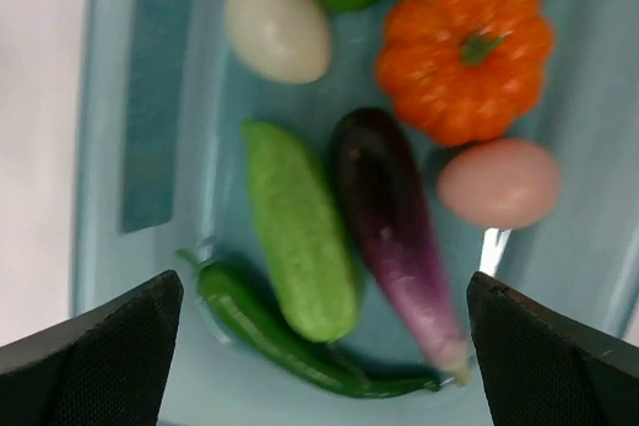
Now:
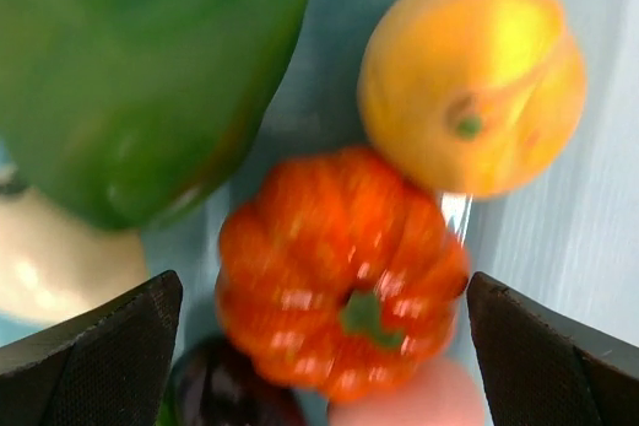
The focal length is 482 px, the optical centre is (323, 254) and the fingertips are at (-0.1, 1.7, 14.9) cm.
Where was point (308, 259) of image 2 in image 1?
[443, 12]
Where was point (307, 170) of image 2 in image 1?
out of view
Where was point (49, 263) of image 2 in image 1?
[283, 25]
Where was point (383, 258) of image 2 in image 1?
[493, 13]
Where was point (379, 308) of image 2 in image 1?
[487, 47]
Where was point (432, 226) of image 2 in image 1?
[528, 1]
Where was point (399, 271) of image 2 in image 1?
[503, 23]
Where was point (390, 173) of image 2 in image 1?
out of view
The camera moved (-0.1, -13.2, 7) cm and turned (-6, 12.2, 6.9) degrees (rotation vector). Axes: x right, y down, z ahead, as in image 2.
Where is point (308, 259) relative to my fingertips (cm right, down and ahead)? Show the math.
Same point in image 1: (443, 12)
Lens distortion: small
Without the rotation = (443, 12) rotated by (6, -12.2, -6.9) degrees = (308, -55)
Parallax in y = -55 − 259 = -314 px
Pixels from centre = -55 − 254 = -309 px
Depth = (focal length × move down − pixels from centre × move ahead) / parallax = (482 × (-13.2) − (-309) × 7) / (-314) = (-6362.4 − (-2163)) / (-314) = -4199.4 / (-314) = 13.4 cm
Right of the camera = (x − centre x) × depth / focal length = (308 − 323) × 13.4 / 482 = -0.4 cm
Down from the camera = (y − centre y) × depth / focal length = (259 − 254) × 13.4 / 482 = 0.1 cm
From the fingertips = (right, down, depth) − fingertips = (-0.4, 0.1, 13.4) − (-0.1, 1.7, 14.9) = (-0.3, -1.6, -1.5) cm
Would the fingertips close on that exact spot? no
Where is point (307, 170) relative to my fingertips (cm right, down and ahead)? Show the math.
Same point in image 1: out of view, so can't triangulate
Depth ≈ 13.6 cm
Right of the camera = (x − centre x) × depth / focal length = (307 − 323) × 13.6 / 482 = -0.5 cm
Down from the camera = (y − centre y) × depth / focal length = (170 − 254) × 13.6 / 482 = -2.4 cm
From the fingertips = (right, down, depth) − fingertips = (-0.5, -2.4, 13.6) − (-0.1, 1.7, 14.9) = (-0.4, -4.1, -1.3) cm
Would the fingertips close on that exact spot? no
